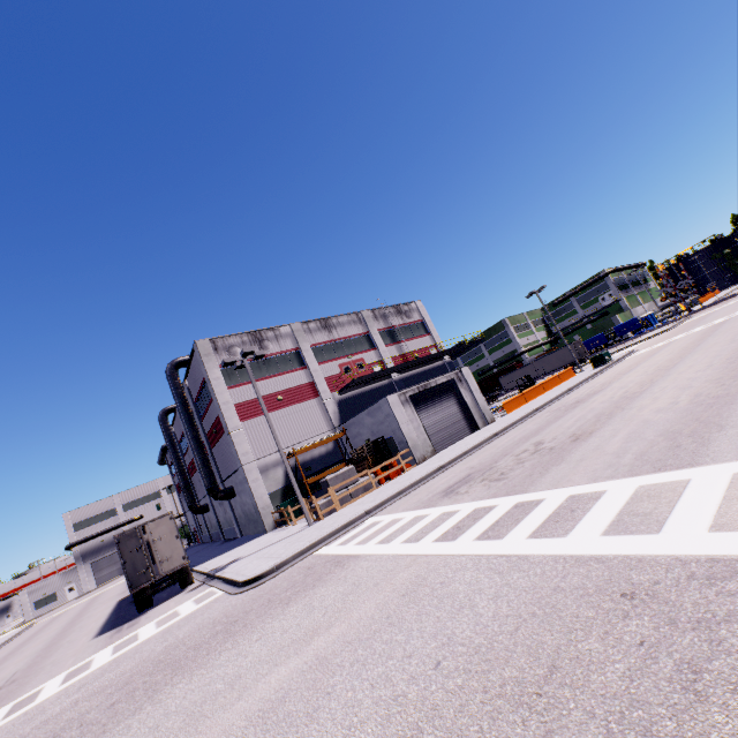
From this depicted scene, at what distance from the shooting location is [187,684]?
7.40 metres

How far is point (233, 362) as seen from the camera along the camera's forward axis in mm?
20500

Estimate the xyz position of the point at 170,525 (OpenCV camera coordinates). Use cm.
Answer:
(-1049, 824, 1947)

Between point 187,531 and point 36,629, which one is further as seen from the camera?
point 187,531

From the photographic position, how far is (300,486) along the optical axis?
90.2 ft

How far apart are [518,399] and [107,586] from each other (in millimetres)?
68025

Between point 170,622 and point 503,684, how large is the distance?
14.4 metres

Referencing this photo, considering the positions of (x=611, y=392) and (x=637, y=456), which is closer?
(x=637, y=456)

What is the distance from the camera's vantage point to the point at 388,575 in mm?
8172

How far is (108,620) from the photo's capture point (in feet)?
68.6

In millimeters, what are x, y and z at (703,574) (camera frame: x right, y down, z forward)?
(3631, 2231, 4000)

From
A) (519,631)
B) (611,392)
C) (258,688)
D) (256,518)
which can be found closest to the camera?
(519,631)

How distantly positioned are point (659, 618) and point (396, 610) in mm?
4024

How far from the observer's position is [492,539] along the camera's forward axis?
24.7ft

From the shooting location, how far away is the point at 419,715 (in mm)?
3895

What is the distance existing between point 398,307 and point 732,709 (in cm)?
3919

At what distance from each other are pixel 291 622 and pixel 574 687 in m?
6.52

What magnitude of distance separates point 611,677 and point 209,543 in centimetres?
4747

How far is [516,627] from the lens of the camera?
4.55m

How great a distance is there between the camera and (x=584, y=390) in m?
24.9

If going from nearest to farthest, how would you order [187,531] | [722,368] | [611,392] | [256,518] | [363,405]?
1. [722,368]
2. [611,392]
3. [256,518]
4. [363,405]
5. [187,531]

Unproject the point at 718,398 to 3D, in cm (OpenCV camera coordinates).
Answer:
(928, 78, 978)
